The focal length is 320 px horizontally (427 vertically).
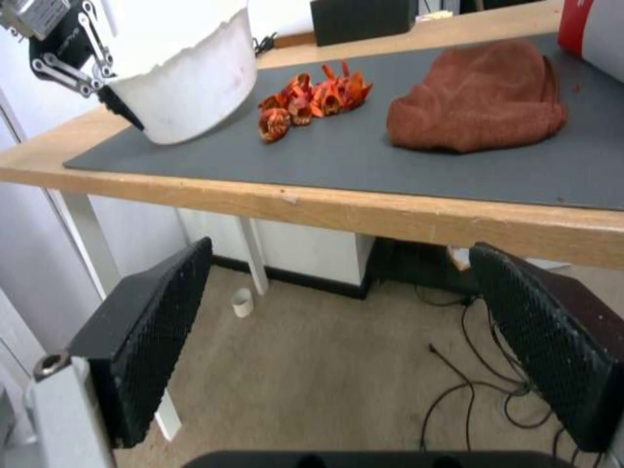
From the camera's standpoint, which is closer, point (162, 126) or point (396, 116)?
point (396, 116)

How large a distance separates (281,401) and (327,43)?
32.53 inches

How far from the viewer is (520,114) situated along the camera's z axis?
0.829ft

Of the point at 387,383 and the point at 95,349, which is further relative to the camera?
the point at 387,383

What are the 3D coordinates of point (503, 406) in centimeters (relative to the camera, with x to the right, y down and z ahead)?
(53.1, 35.8, 87.0)

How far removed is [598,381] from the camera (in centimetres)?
6.9

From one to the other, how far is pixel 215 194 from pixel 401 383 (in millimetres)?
869

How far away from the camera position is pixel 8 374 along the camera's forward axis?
926mm

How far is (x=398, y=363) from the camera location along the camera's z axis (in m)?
1.045

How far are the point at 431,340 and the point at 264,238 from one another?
29.97 inches

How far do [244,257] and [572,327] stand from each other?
1501 mm

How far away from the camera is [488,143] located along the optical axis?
9.97 inches

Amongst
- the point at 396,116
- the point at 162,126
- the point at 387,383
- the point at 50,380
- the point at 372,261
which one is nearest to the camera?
the point at 50,380

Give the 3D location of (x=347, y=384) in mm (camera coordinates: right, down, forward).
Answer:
(116, 369, 1038)

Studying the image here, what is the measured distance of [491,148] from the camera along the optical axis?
257 mm

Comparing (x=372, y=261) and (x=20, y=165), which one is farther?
(x=372, y=261)

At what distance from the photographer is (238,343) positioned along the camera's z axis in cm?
124.9

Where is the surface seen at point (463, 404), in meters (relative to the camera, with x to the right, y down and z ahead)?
(0.433, 0.366, 0.902)

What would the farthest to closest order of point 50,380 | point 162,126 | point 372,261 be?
point 372,261
point 162,126
point 50,380

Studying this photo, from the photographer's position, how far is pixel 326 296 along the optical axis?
1.325m

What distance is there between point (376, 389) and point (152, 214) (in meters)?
1.113

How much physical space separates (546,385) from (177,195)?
0.338 meters

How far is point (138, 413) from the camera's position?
0.077m
